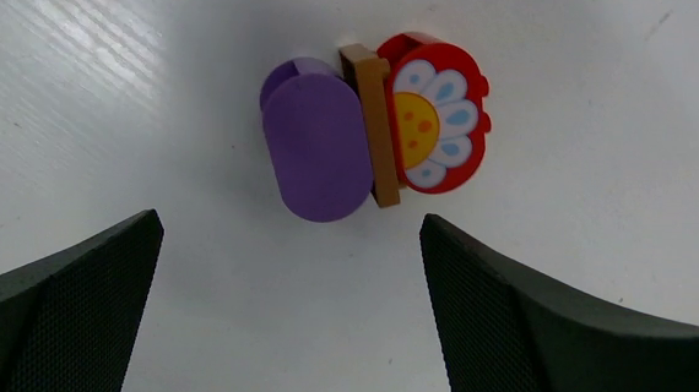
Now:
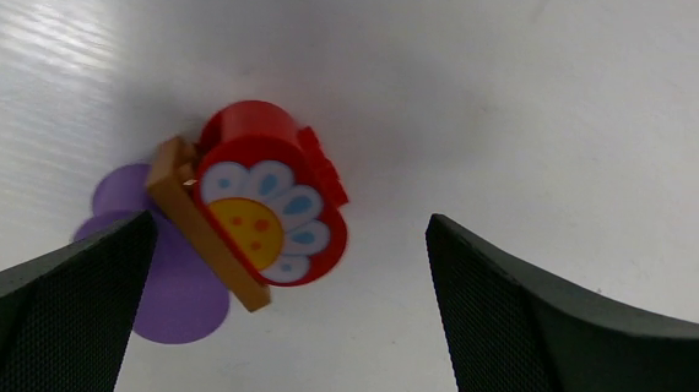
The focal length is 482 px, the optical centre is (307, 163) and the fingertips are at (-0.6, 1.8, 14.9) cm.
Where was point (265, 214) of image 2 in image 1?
[432, 117]
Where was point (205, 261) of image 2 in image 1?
[369, 146]
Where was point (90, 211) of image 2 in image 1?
[260, 98]
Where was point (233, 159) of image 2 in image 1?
[429, 60]
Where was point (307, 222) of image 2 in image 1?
[459, 135]
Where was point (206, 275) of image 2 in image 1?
[364, 160]
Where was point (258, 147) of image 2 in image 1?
[450, 57]
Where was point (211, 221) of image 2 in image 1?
[390, 110]
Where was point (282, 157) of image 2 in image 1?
[465, 71]
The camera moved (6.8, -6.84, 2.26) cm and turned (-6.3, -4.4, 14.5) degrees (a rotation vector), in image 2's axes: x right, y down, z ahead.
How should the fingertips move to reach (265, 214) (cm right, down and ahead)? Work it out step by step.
In image 1: (432, 117)
Lens distortion: small
Corrected for the turn = (432, 117) rotated by (6.3, 4.4, -14.5) degrees = (452, 25)
Disparity in y = 25 - 214 = -189 px
Pixels from centre = 25 - 163 = -138 px
Depth = (focal length * move down - pixels from centre * move ahead) / disparity = (482 * (-6.84) - (-138) * 2.26) / (-189) = (-3296.88 - (-311.88)) / (-189) = -2985 / (-189) = 15.8 cm
Right of the camera = (x - centre x) * depth / focal length = (265 - 307) * 15.8 / 482 = -1.4 cm
Down from the camera = (y - centre y) * depth / focal length = (214 - 163) * 15.8 / 482 = 1.7 cm
From the fingertips = (right, down, depth) - fingertips = (-1.4, 1.7, 15.8) - (-0.6, 1.8, 14.9) = (-0.8, -0.1, 0.9) cm
Between the fingers? maybe
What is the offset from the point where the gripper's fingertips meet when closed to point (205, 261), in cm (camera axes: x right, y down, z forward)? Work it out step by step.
In image 1: (369, 146)
Lens distortion: small
Corrected for the turn = (369, 146) rotated by (6.3, 4.4, -14.5) degrees = (394, 72)
Disparity in x = 394 - 205 = 189 px
Pixels from centre = 394 - 307 = 87 px
Depth = (focal length * move right - pixels from centre * move ahead) / disparity = (482 * 6.8 - 87 * 2.26) / 189 = (3277.6 - 196.62) / 189 = 3080.98 / 189 = 16.3 cm
Right of the camera = (x - centre x) * depth / focal length = (205 - 307) * 16.3 / 482 = -3.4 cm
Down from the camera = (y - centre y) * depth / focal length = (261 - 163) * 16.3 / 482 = 3.3 cm
From the fingertips = (right, down, depth) - fingertips = (-3.4, 3.3, 16.3) - (-0.6, 1.8, 14.9) = (-2.8, 1.5, 1.4) cm
Between the fingers? no
